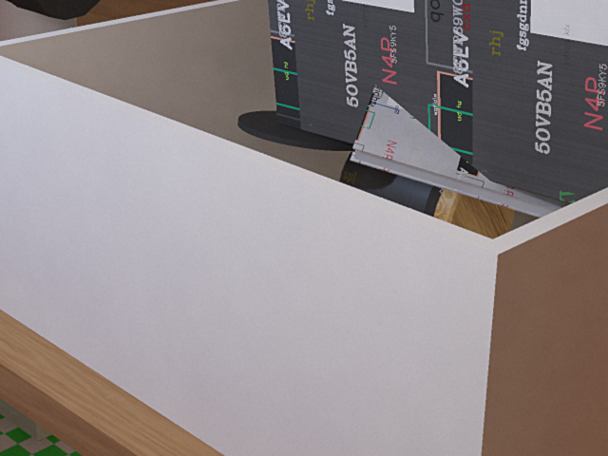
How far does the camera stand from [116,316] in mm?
641

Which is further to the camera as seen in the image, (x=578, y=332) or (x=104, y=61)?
(x=104, y=61)

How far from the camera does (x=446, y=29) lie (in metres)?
0.664

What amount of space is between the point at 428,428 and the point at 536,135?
23.2 cm

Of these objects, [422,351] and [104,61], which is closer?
[422,351]

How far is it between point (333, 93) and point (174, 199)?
208mm

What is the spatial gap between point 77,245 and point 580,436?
0.298 meters

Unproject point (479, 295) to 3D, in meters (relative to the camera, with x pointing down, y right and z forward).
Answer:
(0.026, 0.067, 0.438)

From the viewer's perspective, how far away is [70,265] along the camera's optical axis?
2.175 ft

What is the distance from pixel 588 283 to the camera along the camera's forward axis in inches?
18.94

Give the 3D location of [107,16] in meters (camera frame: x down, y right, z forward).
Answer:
(-0.276, -0.256, 1.502)

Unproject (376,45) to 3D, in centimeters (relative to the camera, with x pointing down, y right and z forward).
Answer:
(-11.2, 4.5, 70.4)

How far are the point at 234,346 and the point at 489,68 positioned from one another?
0.729 ft

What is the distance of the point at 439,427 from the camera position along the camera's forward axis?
474 millimetres

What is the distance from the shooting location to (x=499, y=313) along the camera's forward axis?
1.437 ft

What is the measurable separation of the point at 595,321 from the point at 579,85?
0.170m

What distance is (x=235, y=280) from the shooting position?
55.0 cm

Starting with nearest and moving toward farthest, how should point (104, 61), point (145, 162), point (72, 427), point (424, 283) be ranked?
point (424, 283) → point (145, 162) → point (72, 427) → point (104, 61)

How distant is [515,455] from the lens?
48.1 centimetres

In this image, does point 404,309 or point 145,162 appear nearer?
point 404,309

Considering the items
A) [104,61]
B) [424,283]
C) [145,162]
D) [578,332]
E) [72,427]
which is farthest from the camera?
[104,61]

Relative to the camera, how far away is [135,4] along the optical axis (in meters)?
1.570

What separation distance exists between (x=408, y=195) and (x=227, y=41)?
17.5 centimetres
